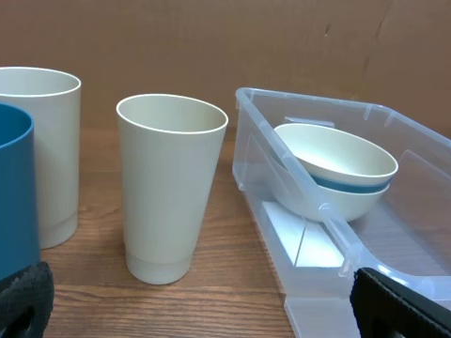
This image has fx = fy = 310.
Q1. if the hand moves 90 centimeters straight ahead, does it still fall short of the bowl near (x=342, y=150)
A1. No.

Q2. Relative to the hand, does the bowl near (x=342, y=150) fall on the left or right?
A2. Right.

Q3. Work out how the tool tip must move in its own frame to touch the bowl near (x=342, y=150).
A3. 21.8 centimeters to the right; 11.3 centimeters down; 37.7 centimeters forward.

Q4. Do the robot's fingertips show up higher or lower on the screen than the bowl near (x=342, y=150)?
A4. Lower.

